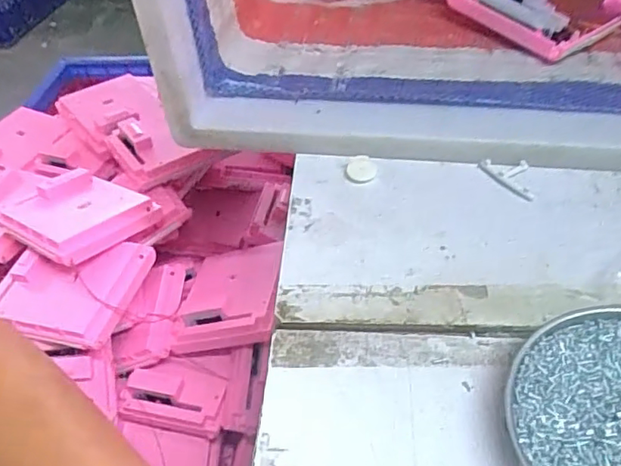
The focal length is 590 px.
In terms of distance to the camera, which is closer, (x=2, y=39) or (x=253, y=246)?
(x=253, y=246)

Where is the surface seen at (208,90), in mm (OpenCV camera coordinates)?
(-87, -122, 503)

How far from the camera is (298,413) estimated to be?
33.1 centimetres

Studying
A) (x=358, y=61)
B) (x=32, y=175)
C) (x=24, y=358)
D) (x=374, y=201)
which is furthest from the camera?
(x=32, y=175)

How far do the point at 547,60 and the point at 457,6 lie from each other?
10.8cm

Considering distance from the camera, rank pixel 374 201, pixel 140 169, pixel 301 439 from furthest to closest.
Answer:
pixel 140 169, pixel 374 201, pixel 301 439

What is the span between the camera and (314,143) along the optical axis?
1.544ft

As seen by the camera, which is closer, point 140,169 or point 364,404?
point 364,404

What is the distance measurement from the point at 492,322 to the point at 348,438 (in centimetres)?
11.2

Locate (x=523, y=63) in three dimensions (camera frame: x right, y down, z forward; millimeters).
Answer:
(183, -146, 506)

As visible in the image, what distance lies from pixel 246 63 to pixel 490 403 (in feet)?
1.189

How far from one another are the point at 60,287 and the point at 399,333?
437 millimetres

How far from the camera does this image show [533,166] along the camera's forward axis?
17.39 inches

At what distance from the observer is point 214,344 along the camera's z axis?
2.184 ft

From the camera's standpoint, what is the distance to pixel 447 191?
43.8cm

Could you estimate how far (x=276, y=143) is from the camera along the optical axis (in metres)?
0.474

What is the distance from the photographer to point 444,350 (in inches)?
13.89

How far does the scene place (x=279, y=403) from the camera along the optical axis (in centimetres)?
33.5

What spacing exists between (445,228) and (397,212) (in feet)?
0.119

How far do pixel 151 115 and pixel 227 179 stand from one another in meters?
0.143

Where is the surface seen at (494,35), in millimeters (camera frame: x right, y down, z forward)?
(167, -179, 535)

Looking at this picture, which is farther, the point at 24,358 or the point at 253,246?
the point at 253,246

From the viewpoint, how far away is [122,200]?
69.9cm
